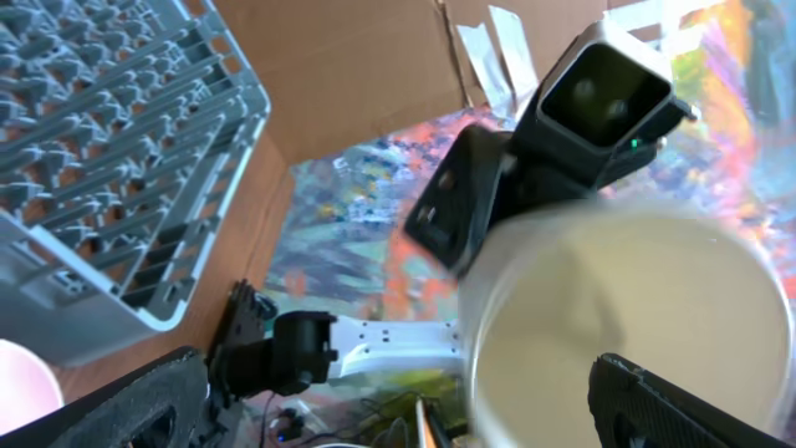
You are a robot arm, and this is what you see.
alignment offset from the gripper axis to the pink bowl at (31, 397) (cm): left 26.5, then down 16.7
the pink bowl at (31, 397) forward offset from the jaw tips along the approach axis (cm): 13.4
